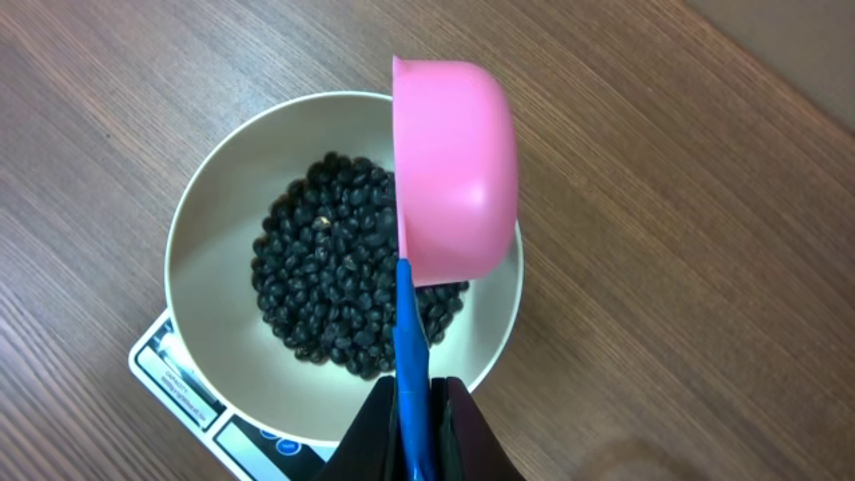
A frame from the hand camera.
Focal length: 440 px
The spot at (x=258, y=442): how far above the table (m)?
~0.019 metres
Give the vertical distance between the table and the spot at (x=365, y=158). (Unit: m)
~0.053 metres
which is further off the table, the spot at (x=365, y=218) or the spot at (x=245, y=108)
the spot at (x=365, y=218)
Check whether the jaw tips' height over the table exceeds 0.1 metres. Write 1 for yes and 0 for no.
1
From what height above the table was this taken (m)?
~0.307 metres
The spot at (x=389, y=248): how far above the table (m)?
~0.062 metres
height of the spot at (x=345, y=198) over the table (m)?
~0.060 metres
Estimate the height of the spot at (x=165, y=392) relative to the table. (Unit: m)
~0.017 metres
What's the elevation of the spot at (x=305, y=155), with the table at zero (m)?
~0.063 metres
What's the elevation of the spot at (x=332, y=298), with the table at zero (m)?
~0.059 metres
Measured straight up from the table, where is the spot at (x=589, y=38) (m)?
~0.000 metres
